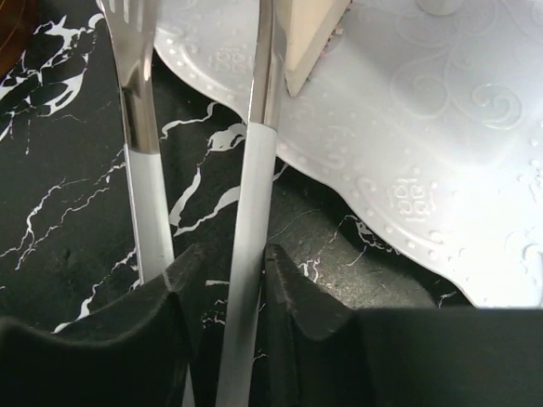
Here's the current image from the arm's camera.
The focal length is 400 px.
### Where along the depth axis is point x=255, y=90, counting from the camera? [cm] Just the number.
15.8

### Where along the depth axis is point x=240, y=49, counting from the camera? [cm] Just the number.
19.0

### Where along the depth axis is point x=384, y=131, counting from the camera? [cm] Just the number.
17.8

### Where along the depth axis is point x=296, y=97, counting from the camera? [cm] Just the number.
18.1

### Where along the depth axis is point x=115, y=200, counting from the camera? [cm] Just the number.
18.3

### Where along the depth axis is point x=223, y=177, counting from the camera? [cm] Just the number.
18.4

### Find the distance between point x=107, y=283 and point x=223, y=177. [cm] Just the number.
6.9

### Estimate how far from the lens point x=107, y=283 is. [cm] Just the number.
17.2

